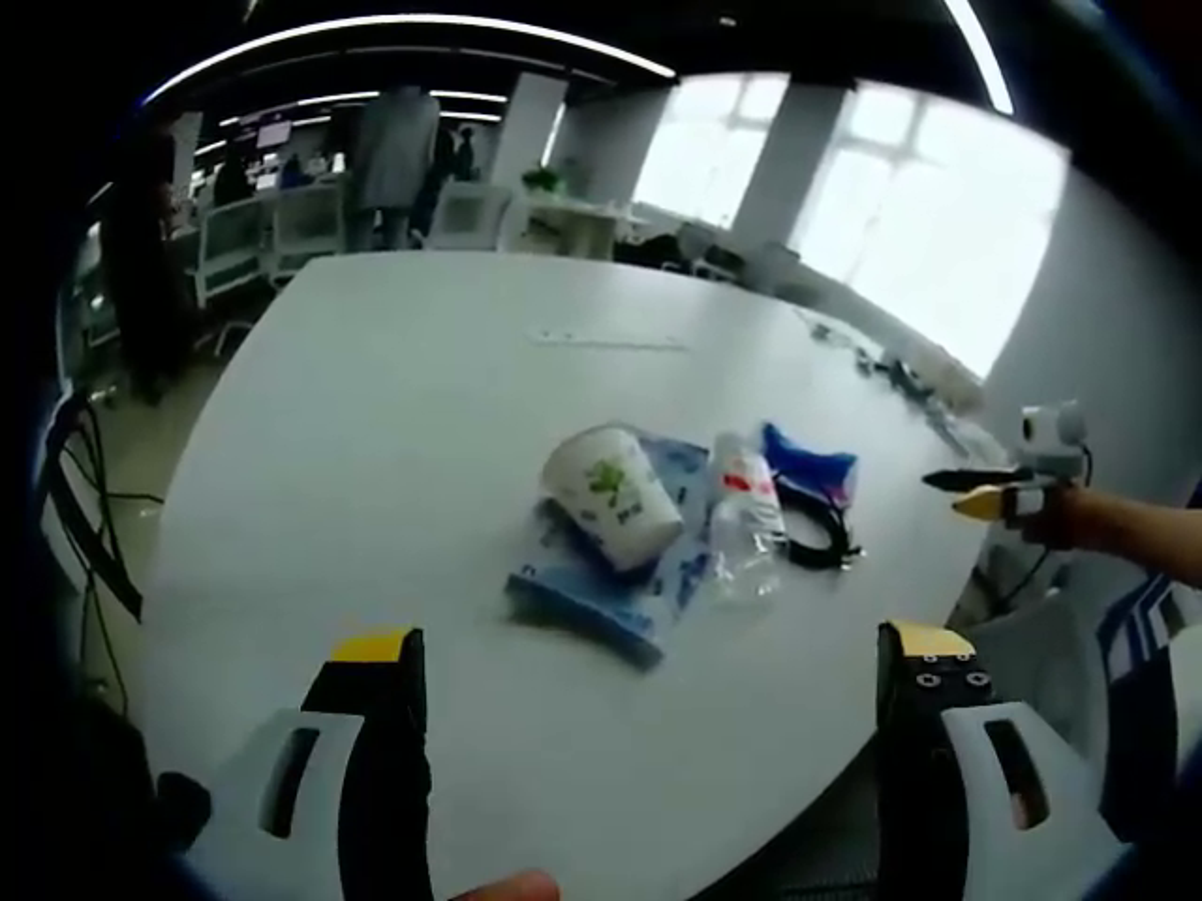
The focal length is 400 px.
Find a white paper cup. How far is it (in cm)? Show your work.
Pixel: (598, 473)
Edge pixels: (570, 439), (664, 548)
Apparent span = sqrt((664 - 570)^2 + (548 - 439)^2) = 144 px
True span: about 9.2 cm
Depth = focal length * true span / apparent span = 400 * 9.2 / 144 = 25.6 cm
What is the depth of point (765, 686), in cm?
22.9
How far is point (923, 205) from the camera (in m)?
1.647
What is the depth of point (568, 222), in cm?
341.8
